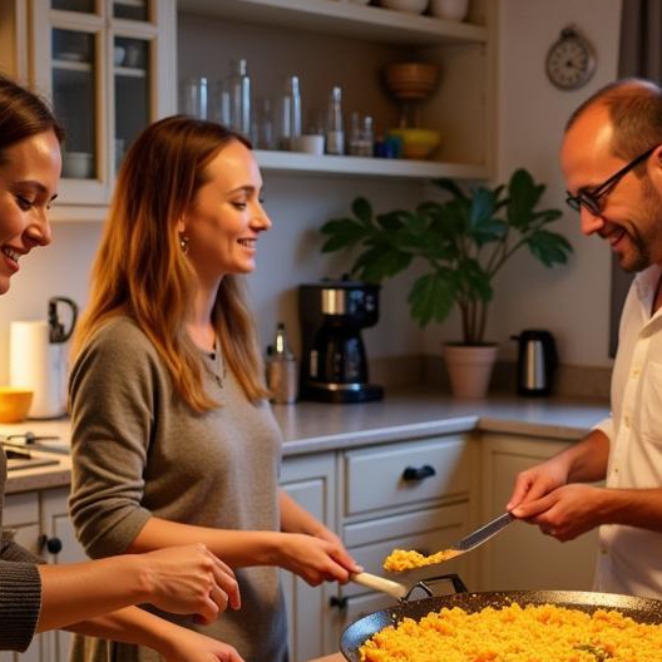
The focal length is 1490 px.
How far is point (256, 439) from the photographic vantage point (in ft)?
8.14

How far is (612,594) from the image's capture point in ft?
6.56

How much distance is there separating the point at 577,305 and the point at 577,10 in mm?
948

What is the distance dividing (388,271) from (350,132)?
1.53 ft

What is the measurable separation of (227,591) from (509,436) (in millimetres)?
2601

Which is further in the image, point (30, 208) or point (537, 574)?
point (537, 574)

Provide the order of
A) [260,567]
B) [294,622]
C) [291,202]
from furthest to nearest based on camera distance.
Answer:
[291,202] > [294,622] > [260,567]

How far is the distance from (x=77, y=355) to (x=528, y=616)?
89cm

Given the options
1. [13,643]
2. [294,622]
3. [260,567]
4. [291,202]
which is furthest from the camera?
[291,202]

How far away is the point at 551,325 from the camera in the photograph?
5022 mm

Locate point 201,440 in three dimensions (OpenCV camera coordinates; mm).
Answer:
(-206, 174, 2368)

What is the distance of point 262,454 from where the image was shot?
2.49 metres

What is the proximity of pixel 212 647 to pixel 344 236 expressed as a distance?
302 centimetres

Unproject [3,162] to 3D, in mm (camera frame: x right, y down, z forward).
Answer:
(-386, -198, 1775)

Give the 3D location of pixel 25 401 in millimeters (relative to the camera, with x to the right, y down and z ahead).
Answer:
(-797, 185, 3897)

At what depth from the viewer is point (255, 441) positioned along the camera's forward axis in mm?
2477

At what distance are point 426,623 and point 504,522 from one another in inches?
22.9

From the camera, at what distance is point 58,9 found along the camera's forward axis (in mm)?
3779

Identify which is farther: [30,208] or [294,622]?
[294,622]

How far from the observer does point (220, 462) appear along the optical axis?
238cm

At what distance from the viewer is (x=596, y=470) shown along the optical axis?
9.46 ft

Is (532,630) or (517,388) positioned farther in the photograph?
(517,388)

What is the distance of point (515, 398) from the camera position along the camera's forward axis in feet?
16.2
